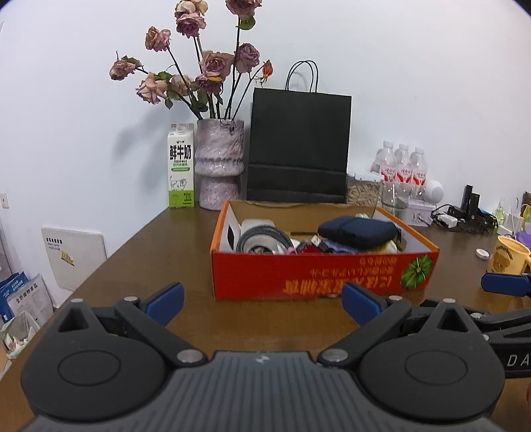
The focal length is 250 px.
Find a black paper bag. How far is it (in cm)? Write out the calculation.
Position in the image: (299, 146)
Opposite edges: (248, 144), (348, 148)
Apparent size = √((348 - 248)² + (148 - 144)²) = 100 px
Real size ≈ 25.4 cm
Depth = focal length · real size / apparent size = 250 · 25.4 / 100 = 63.5 cm
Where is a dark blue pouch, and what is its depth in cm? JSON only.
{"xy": [357, 231], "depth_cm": 32.9}
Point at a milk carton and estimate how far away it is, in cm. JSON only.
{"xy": [181, 164], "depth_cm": 63.8}
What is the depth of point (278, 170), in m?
0.623
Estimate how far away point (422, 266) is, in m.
0.307
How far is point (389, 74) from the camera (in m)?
0.612
